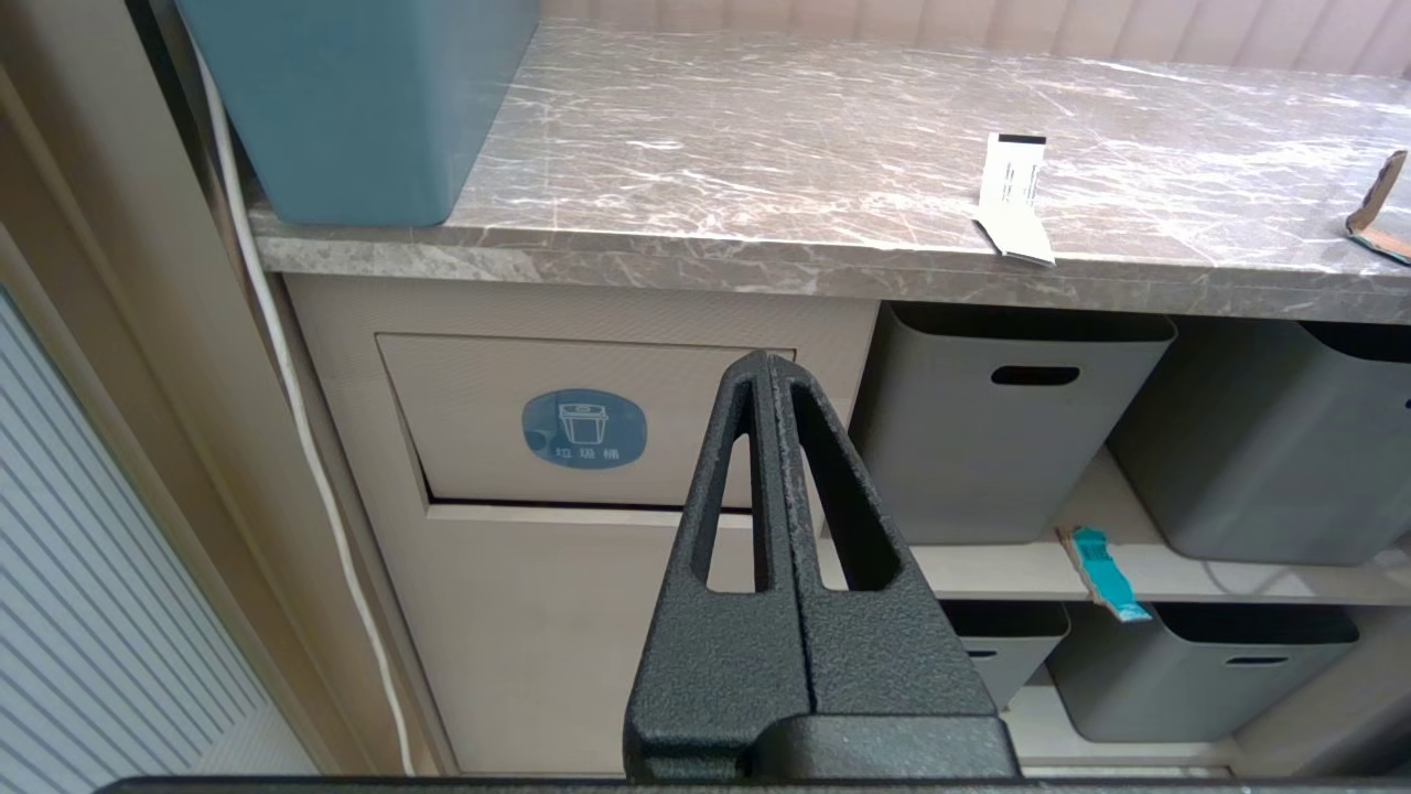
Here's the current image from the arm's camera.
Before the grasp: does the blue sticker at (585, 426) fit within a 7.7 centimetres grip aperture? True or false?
false
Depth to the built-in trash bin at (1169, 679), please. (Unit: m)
approx. 0.921 metres
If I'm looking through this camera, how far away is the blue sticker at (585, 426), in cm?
approx. 59.3 centimetres
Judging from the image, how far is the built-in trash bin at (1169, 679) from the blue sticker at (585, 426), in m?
approx. 0.840 metres
